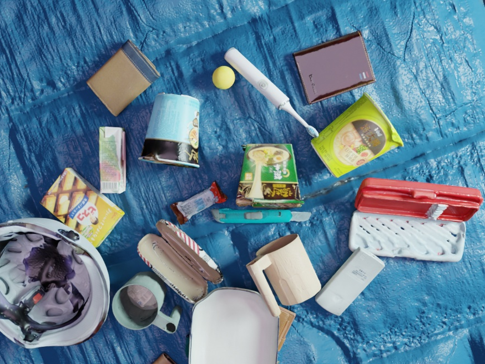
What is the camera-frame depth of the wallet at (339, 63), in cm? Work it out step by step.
Opposite edges: (300, 79), (368, 56)
True size across the view ≈ 12.7 cm
Size in the image = sqrt((368 - 300)^2 + (79 - 56)^2) = 72 px
Focal length ≈ 510 px
Distance = focal length * true size / size in the image = 510 * 12.7 / 72 = 90.0 cm
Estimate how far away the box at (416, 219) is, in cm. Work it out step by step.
Opposite edges: (355, 196), (478, 209)
True size across the view ≈ 21.7 cm
Size in the image = sqrt((478 - 355)^2 + (209 - 196)^2) = 124 px
Distance = focal length * true size / size in the image = 510 * 21.7 / 124 = 89.2 cm
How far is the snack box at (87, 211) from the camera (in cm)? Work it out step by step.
Opposite edges: (52, 183), (111, 231)
True size across the view ≈ 14.4 cm
Size in the image = sqrt((111 - 52)^2 + (231 - 183)^2) = 76 px
Distance = focal length * true size / size in the image = 510 * 14.4 / 76 = 96.6 cm
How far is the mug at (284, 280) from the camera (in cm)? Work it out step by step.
Opposite edges: (269, 242), (300, 303)
True size across the view ≈ 12.0 cm
Size in the image = sqrt((300 - 269)^2 + (303 - 242)^2) = 68 px
Distance = focal length * true size / size in the image = 510 * 12.0 / 68 = 90.0 cm
